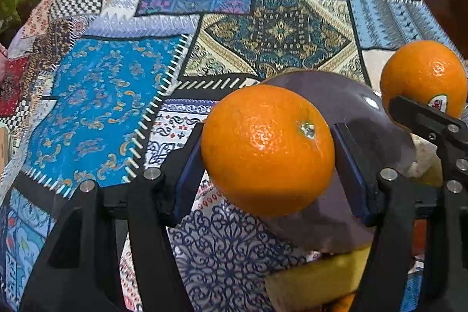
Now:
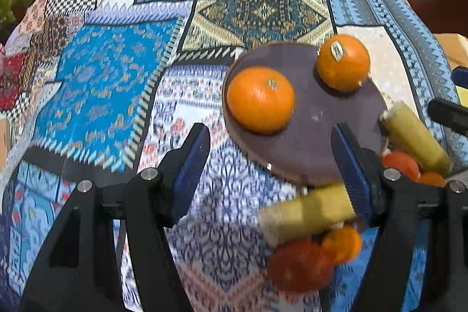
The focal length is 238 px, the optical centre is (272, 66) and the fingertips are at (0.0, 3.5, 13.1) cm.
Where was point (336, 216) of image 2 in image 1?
[351, 283]
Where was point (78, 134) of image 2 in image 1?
[67, 172]
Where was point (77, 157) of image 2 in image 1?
[66, 195]
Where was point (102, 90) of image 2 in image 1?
[94, 120]
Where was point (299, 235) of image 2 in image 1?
[308, 307]
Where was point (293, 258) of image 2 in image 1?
out of view
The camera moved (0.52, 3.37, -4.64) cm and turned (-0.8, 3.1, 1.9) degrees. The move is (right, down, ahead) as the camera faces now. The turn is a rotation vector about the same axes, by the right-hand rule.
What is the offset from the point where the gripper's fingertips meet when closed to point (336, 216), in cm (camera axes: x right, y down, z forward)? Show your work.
In image 1: (351, 283)
Lens distortion: too large to triangulate
Depth ≈ 16.1 cm
Right of the camera ≈ 5.2 cm
Down from the camera ≈ 12.2 cm
From the fingertips = (right, down, depth) - fingertips = (5.2, 12.2, 16.1) - (0.0, 3.5, 13.1) = (5.2, 8.7, 3.0) cm
Would closing now pinch that exact spot? no
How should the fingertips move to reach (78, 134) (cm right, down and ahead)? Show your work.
In image 1: (67, 172)
Lens distortion: too large to triangulate
Depth ≈ 19.1 cm
Right of the camera ≈ -21.6 cm
Down from the camera ≈ 7.6 cm
From the fingertips = (right, down, depth) - fingertips = (-21.6, 7.6, 19.1) - (0.0, 3.5, 13.1) = (-21.6, 4.1, 6.0) cm
Would closing now pinch that exact spot? no
